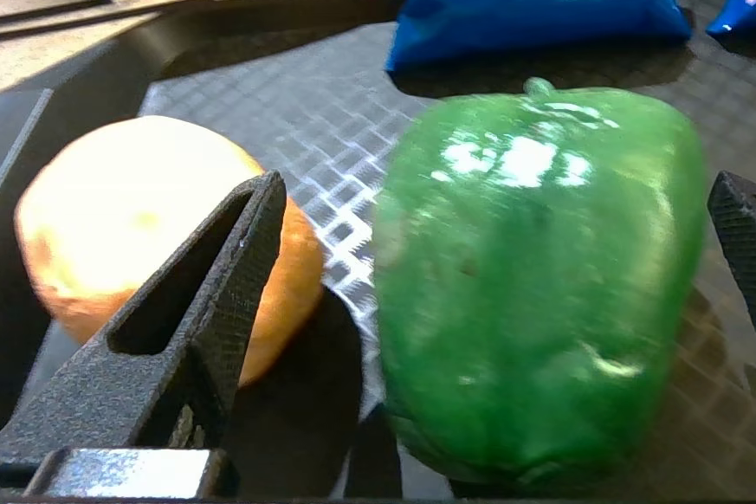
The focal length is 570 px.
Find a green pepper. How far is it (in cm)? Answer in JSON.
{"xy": [542, 197], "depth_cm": 10.6}
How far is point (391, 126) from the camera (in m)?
0.228
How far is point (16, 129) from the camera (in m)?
0.202
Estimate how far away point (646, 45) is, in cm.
23.5
